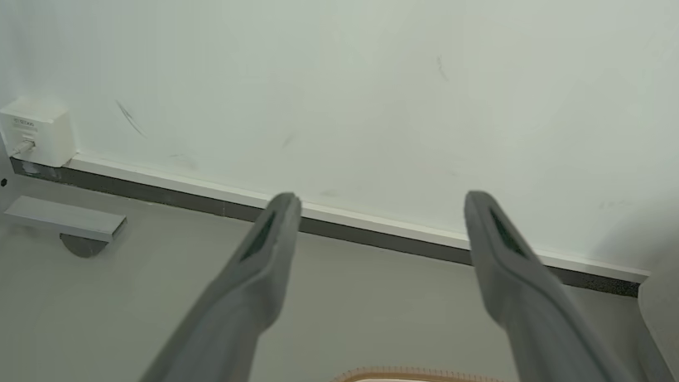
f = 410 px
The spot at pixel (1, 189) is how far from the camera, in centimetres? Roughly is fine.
Approx. 61 cm

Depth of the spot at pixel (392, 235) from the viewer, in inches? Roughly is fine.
Approx. 30 in

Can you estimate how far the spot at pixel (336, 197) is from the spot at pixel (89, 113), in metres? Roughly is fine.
Approx. 0.44 m

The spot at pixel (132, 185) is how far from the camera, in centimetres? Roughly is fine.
Approx. 77 cm

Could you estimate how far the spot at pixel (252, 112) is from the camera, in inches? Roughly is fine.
Approx. 26 in

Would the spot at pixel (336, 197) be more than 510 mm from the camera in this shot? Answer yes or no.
Yes

